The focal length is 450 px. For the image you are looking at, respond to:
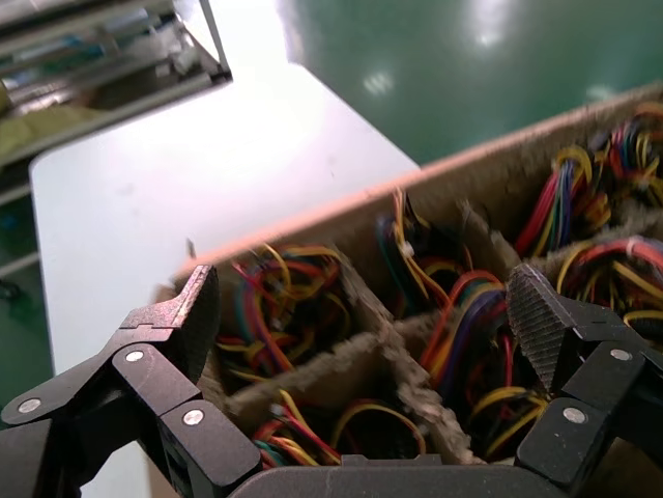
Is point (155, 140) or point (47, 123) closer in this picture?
point (155, 140)

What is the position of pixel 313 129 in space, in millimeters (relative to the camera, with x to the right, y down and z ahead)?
(-30, -199, 756)

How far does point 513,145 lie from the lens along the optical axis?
0.980ft

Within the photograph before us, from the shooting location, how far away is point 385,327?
23.5 centimetres

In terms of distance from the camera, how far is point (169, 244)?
62.8cm

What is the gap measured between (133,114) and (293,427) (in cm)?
138.6

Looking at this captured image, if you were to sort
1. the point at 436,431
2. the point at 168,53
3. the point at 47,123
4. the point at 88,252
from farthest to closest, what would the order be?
1. the point at 168,53
2. the point at 47,123
3. the point at 88,252
4. the point at 436,431

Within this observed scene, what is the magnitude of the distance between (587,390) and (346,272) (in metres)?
0.184

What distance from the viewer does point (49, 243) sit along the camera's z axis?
66.2 cm

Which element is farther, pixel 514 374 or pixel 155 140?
pixel 155 140

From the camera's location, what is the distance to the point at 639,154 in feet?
0.919

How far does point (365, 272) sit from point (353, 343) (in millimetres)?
65

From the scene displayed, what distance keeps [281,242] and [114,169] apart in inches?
23.93

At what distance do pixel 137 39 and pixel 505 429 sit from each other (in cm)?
189.9

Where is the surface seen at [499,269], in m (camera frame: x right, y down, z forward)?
(0.100, 0.012, 0.267)

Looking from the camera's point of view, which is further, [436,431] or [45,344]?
[45,344]

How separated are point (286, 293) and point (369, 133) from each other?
532 mm

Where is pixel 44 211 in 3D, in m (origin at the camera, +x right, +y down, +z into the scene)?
(-0.455, -0.060, 0.711)

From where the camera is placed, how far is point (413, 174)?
28.7 cm

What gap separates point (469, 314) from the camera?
197mm

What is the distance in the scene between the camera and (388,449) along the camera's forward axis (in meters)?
0.238

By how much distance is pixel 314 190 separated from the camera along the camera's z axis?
2.159 feet

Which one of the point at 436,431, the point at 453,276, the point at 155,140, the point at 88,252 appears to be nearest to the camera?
the point at 436,431
